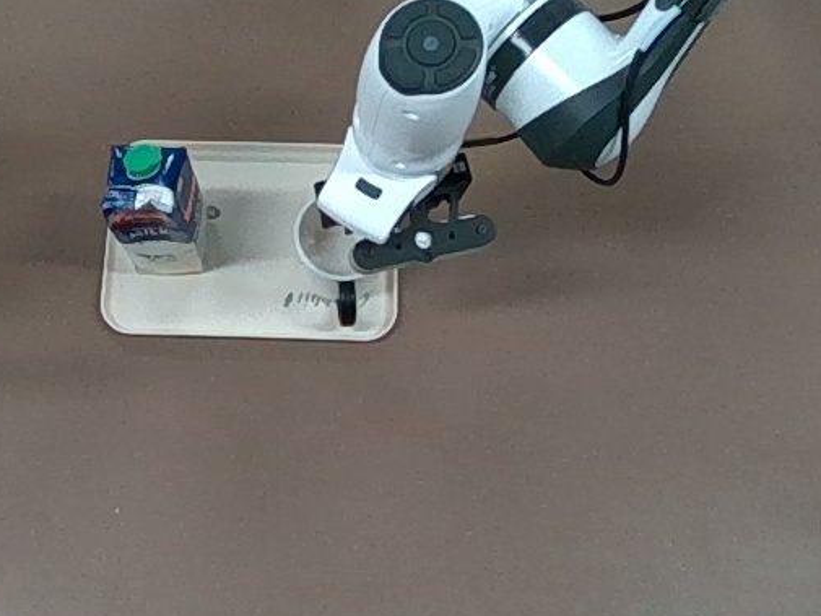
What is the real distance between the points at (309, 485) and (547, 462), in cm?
23.4
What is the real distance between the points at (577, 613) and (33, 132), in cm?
74.9
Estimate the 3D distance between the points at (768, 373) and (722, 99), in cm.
31.1
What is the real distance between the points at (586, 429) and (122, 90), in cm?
61.6
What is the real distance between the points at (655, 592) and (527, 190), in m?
0.424
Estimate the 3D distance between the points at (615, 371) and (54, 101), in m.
0.670
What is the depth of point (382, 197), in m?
0.826
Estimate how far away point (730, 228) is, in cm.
113.1
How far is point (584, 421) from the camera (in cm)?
106.4
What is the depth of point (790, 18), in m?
1.224
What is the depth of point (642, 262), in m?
1.120
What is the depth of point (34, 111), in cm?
120.2
